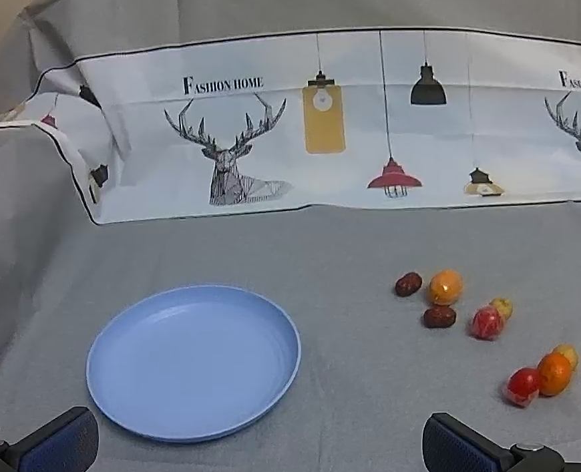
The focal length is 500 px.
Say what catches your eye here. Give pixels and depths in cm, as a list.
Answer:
- empty round blue plastic plate [193, 364]: 45.5 cm
- grey-clothed counter [332, 464]: 35.7 cm

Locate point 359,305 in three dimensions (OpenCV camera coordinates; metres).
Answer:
(0.074, 0.073, 0.524)

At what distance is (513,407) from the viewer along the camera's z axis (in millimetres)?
387

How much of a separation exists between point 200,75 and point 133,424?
570 mm

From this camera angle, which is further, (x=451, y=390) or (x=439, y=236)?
(x=439, y=236)

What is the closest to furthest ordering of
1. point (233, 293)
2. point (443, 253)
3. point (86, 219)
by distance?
point (233, 293) < point (443, 253) < point (86, 219)

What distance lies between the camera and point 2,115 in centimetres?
75.7

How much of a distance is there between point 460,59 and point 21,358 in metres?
0.74

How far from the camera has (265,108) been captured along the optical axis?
780mm

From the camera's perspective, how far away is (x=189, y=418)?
399mm

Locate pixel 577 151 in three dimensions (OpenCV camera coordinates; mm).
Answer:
(482, -155, 735)

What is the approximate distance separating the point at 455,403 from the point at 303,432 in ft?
0.44

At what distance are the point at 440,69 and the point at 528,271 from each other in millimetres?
361

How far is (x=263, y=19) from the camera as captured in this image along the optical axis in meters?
0.75

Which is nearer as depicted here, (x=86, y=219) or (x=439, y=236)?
(x=439, y=236)

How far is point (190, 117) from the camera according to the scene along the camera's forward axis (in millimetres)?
783

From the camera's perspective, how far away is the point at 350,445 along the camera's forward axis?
37.2 cm

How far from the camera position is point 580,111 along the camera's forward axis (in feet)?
2.38
